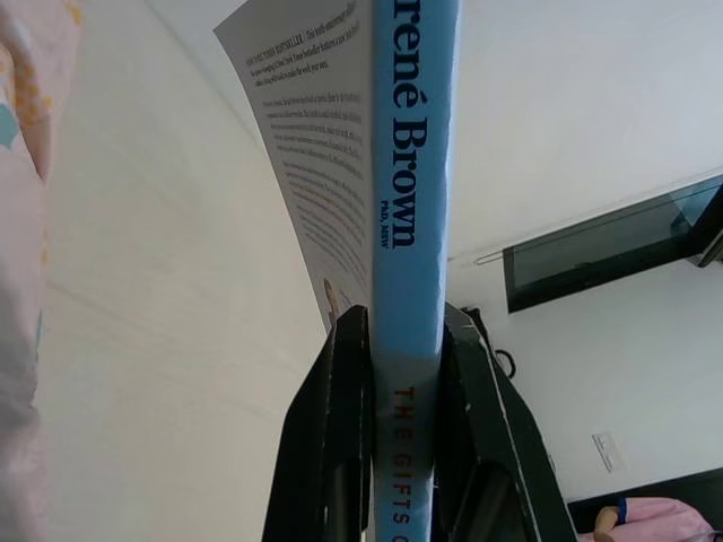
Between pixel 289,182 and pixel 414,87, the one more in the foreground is pixel 414,87.
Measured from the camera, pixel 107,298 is 41 cm away.
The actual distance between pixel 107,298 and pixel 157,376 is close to 9 cm.
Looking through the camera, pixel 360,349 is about 8 cm away.
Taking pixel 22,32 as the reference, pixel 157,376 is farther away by 13 cm.
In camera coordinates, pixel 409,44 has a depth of 6 cm.
